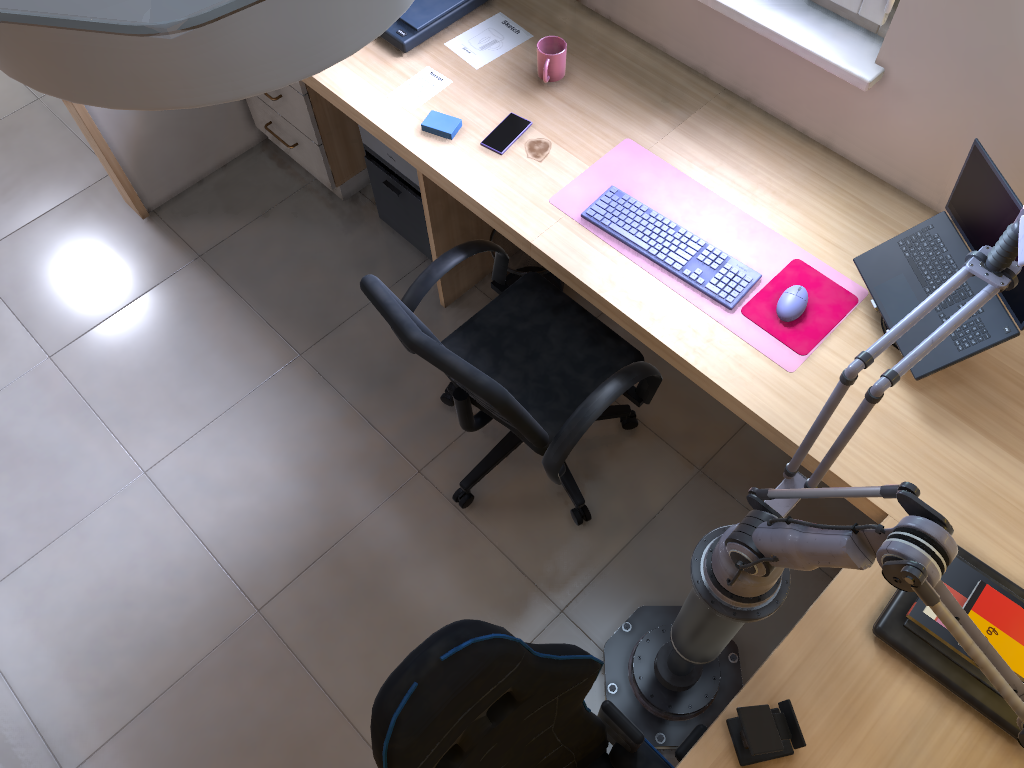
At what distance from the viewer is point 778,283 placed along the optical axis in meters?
1.881

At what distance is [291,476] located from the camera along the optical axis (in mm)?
2538

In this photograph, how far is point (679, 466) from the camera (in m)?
2.515

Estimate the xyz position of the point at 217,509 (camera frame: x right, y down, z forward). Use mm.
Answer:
(-885, 377, 2490)

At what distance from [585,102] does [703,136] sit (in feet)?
1.074

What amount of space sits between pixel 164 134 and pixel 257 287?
0.646 m

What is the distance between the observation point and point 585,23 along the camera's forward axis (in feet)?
7.795

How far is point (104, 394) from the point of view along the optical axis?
106.68 inches

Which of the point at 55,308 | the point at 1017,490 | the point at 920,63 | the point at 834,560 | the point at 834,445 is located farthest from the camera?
the point at 55,308

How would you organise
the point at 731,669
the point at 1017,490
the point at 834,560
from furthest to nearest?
1. the point at 731,669
2. the point at 1017,490
3. the point at 834,560

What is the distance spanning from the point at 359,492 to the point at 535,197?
105.0 centimetres

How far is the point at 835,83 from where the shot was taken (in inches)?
77.28

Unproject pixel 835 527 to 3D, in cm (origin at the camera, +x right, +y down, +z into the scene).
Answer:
(44.2, 19.6, 113.3)

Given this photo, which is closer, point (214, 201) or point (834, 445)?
point (834, 445)

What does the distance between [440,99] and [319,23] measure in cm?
204.6

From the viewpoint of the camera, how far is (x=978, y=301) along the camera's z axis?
1.226 meters

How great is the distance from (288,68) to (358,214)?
2.860 meters

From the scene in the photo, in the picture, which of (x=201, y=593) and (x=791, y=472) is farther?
(x=201, y=593)

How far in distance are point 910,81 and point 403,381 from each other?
1.647 m

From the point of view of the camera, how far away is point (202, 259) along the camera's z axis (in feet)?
9.802

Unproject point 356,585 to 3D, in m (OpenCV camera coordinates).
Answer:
(-0.443, 0.574, 2.359)

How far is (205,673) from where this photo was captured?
88.50 inches

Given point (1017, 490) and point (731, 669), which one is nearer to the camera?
point (1017, 490)
